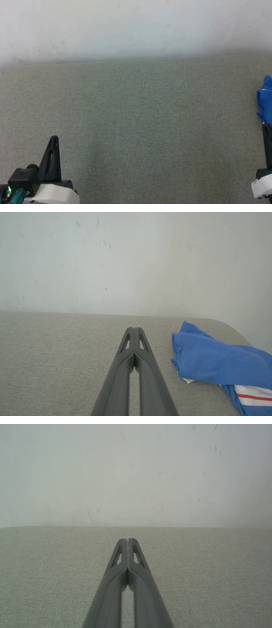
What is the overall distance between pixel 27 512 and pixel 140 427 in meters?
0.474

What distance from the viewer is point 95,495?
0.539 m

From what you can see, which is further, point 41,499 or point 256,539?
point 41,499

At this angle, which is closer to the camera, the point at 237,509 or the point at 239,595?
the point at 239,595

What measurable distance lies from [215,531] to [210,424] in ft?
1.001

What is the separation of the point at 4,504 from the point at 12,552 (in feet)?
1.010

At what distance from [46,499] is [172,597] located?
50.2cm

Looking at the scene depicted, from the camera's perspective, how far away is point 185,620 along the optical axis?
0.219 meters

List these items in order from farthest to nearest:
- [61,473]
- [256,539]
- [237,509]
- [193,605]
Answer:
[237,509], [61,473], [256,539], [193,605]

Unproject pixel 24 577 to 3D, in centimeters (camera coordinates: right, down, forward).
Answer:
(-19.1, 8.9, 27.5)

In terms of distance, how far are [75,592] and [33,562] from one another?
0.122 meters

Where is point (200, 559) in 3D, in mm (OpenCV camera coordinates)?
(128, 66, 327)

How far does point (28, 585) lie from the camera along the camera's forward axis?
26.0 centimetres

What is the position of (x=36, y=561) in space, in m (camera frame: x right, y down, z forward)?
(-0.194, 0.069, 0.311)

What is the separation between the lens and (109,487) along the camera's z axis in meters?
0.528

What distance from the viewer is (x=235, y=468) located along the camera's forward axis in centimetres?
51.6

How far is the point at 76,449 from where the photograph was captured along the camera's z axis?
0.460 m

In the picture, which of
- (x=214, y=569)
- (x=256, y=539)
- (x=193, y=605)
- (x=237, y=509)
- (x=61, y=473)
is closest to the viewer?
(x=193, y=605)

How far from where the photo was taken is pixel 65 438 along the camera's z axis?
444 millimetres

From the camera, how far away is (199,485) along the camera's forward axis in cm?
54.0

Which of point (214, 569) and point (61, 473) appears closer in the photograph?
point (214, 569)

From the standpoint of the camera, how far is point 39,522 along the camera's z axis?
0.584 metres

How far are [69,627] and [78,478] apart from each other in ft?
1.390
